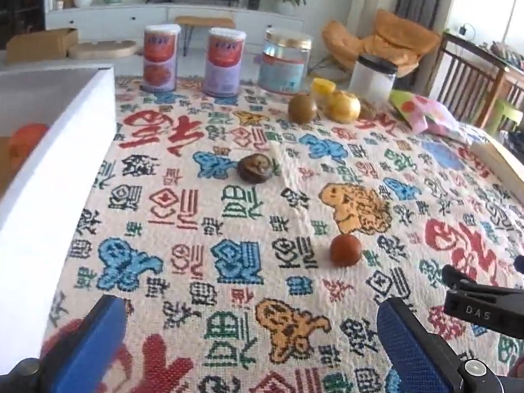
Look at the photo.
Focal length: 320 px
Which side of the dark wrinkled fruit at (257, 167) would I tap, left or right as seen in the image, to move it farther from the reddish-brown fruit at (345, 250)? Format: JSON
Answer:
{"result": "right"}
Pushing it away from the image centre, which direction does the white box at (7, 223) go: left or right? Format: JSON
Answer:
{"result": "left"}
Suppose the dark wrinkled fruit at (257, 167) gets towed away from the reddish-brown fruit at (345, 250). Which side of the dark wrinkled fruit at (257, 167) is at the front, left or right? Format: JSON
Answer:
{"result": "left"}
